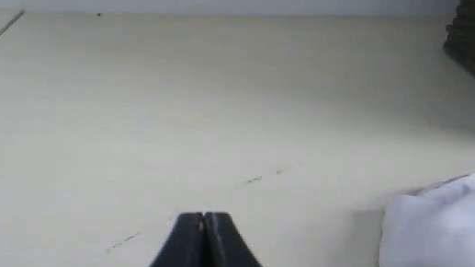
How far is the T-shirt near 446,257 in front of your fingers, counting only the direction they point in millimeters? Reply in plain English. Approx. 154 millimeters.
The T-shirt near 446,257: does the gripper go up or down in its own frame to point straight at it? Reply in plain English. Go down.
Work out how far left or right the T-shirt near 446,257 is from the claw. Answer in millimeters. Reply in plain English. Close to 162 millimeters to the right.
